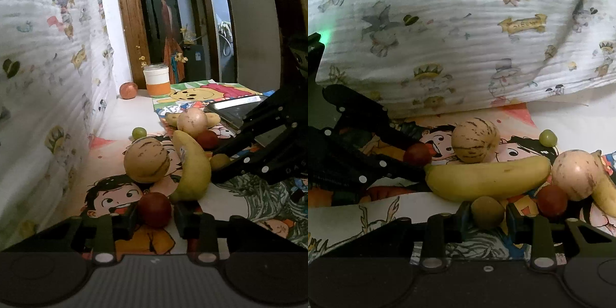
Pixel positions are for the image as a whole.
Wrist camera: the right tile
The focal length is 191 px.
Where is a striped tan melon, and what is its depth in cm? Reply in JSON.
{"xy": [475, 140], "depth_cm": 19.1}
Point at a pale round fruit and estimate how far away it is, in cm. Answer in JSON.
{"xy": [575, 175], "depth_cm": 16.5}
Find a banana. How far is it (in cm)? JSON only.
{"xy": [486, 179], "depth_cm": 16.8}
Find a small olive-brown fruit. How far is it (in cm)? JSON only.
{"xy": [487, 211], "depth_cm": 14.0}
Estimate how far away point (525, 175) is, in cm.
18.0
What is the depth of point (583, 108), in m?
0.37
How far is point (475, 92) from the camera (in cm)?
25.8
